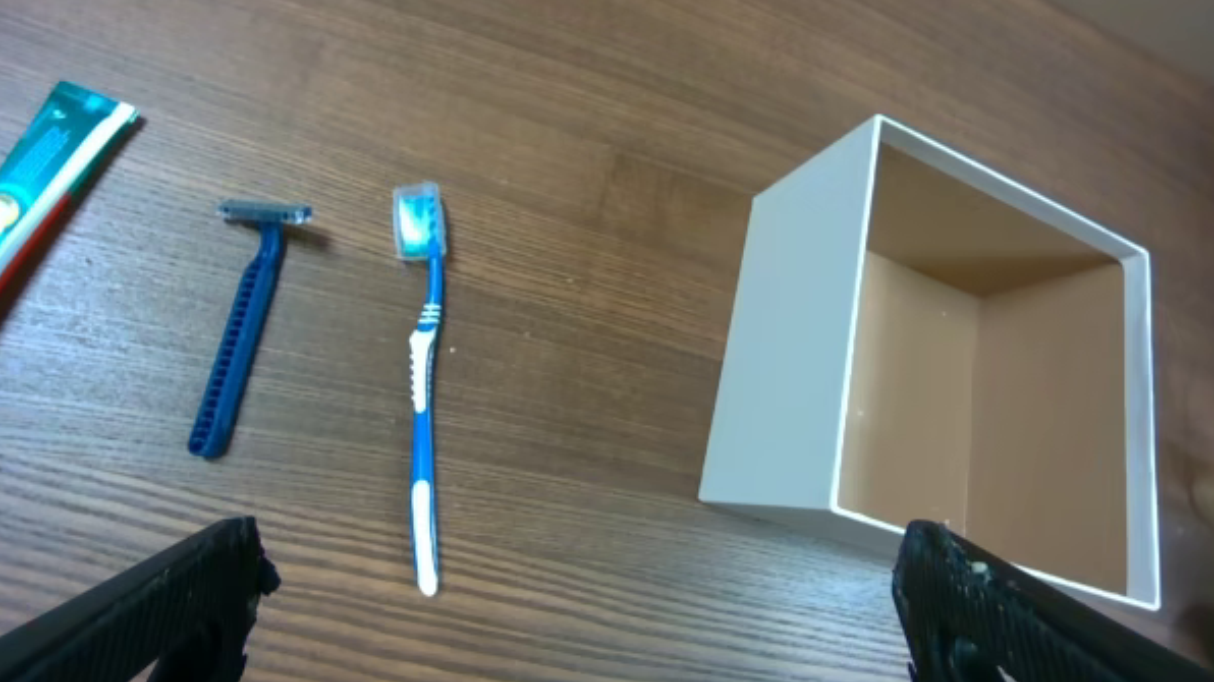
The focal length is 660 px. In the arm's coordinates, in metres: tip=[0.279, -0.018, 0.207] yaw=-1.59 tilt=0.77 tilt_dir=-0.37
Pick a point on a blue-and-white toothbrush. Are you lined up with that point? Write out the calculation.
Blue-and-white toothbrush: at (420, 214)
Spot straight below the gripper: (422, 509)
Offset right in the image ≈ -0.012 m
Offset up in the image ≈ 0.134 m
Image right, in the arm's axes = (cos(yaw), sin(yaw)) = (cos(-1.59), sin(-1.59)) = (-0.019, -1.000)
Image up, in the arm's axes = (-sin(yaw), cos(yaw)) = (1.000, -0.019)
Move = offset right · image right + offset up · image up = -0.012 · (-0.019, -1.000) + 0.134 · (1.000, -0.019) = (0.134, 0.009) m
New position = tip + move = (0.279, -0.018) + (0.134, 0.009) = (0.413, -0.009) m
Distance to move = √(0.134² + 0.009²) = 0.134 m
Lined up (within 0.02 m)? 0.134 ≥ 0.02, so no
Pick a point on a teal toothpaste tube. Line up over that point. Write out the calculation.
Teal toothpaste tube: at (80, 121)
Spot straight below the gripper: (422, 509)
Offset right in the image ≈ -0.155 m
Offset up in the image ≈ 0.158 m
Image right, in the arm's axes = (cos(yaw), sin(yaw)) = (cos(-1.59), sin(-1.59)) = (-0.019, -1.000)
Image up, in the arm's axes = (-sin(yaw), cos(yaw)) = (1.000, -0.019)
Move = offset right · image right + offset up · image up = -0.155 · (-0.019, -1.000) + 0.158 · (1.000, -0.019) = (0.161, 0.152) m
New position = tip + move = (0.279, -0.018) + (0.161, 0.152) = (0.440, 0.134) m
Distance to move = √(0.161² + 0.152²) = 0.221 m
Lined up before the move (within 0.02 m)? 0.221 ≥ 0.02, so no
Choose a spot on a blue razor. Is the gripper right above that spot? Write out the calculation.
Blue razor: at (216, 418)
Spot straight below the gripper: (422, 509)
Offset right in the image ≈ -0.086 m
Offset up in the image ≈ 0.035 m
Image right, in the arm's axes = (cos(yaw), sin(yaw)) = (cos(-1.59), sin(-1.59)) = (-0.019, -1.000)
Image up, in the arm's axes = (-sin(yaw), cos(yaw)) = (1.000, -0.019)
Move = offset right · image right + offset up · image up = -0.086 · (-0.019, -1.000) + 0.035 · (1.000, -0.019) = (0.037, 0.085) m
New position = tip + move = (0.279, -0.018) + (0.037, 0.085) = (0.316, 0.067) m
Distance to move = √(0.037² + 0.085²) = 0.093 m
Lined up (within 0.02 m)? 0.093 ≥ 0.02, so no
